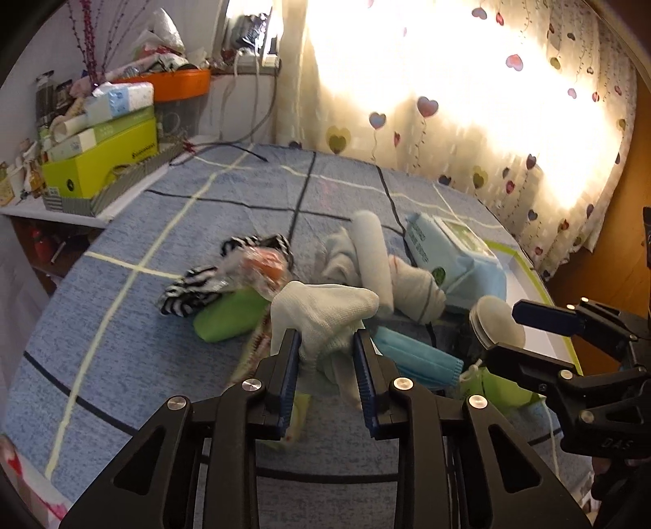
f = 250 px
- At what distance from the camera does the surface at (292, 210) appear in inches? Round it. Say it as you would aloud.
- fourteen inches
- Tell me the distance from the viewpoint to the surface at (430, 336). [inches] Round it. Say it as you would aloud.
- nine inches
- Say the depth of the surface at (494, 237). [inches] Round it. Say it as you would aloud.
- eighteen inches
